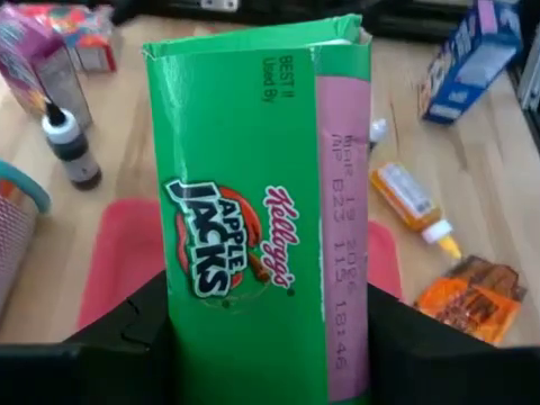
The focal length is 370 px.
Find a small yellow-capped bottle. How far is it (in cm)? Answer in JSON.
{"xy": [396, 185], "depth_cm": 38.3}
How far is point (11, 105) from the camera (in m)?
0.438
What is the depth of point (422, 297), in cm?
36.0
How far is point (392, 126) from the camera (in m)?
0.459
